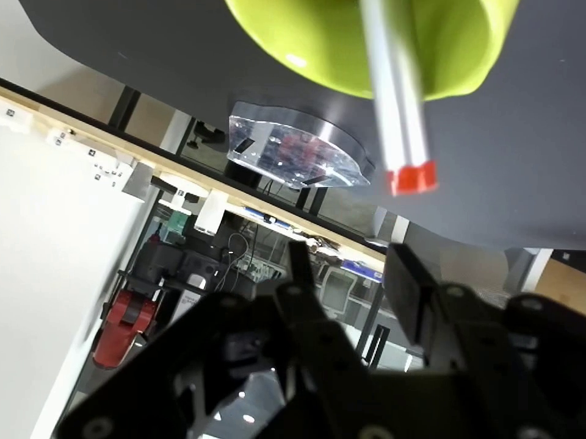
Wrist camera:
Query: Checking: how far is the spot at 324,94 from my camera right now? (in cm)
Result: 40.7cm from the camera.
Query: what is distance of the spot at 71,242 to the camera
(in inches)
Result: Depth: 77.2in.
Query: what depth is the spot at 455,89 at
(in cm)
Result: 19.0cm, roughly.
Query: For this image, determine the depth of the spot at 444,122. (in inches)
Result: I'd say 14.8in.
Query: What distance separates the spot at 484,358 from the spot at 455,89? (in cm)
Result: Around 13.0cm, point to point.
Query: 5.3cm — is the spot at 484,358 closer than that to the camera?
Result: no
